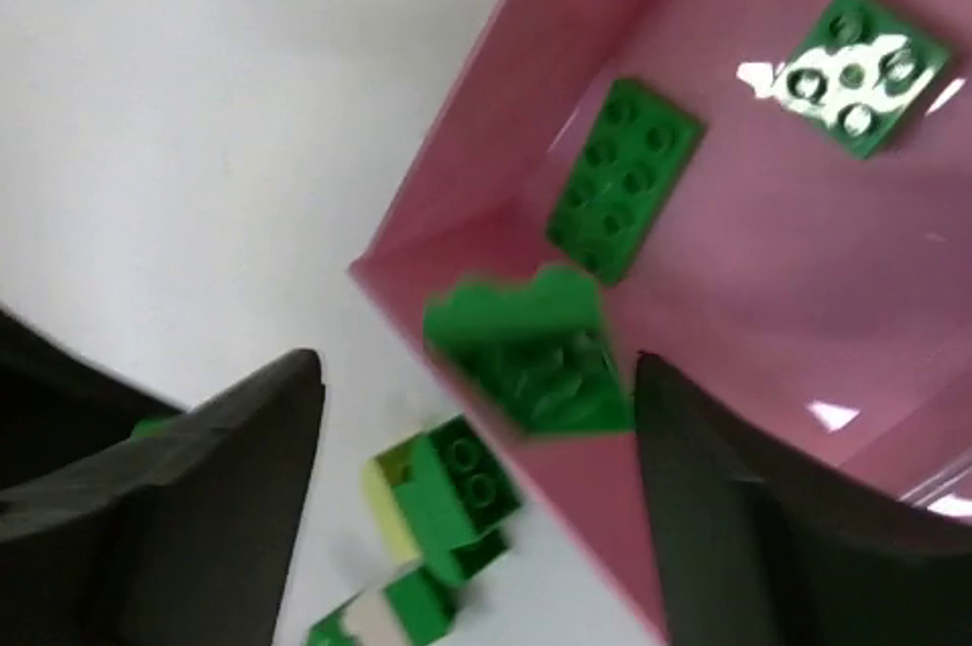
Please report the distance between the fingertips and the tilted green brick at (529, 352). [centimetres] 1.5 centimetres.
